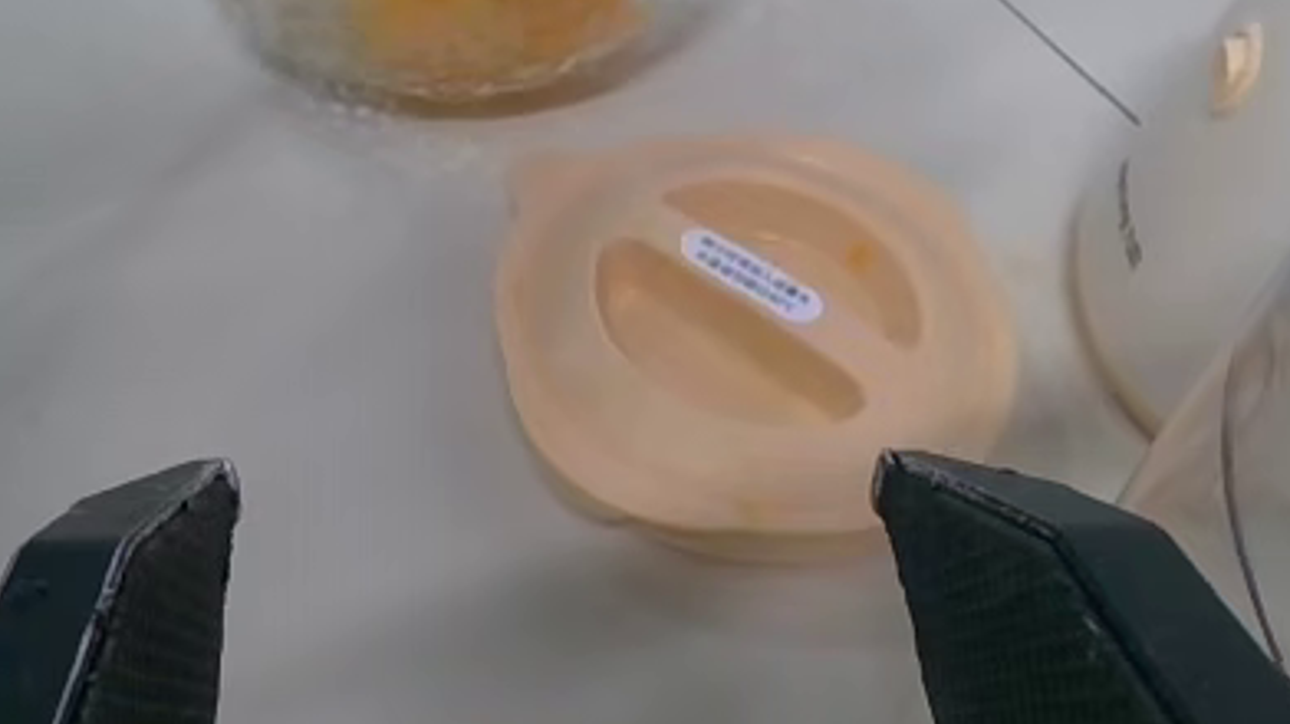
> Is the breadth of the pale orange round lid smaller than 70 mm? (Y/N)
N
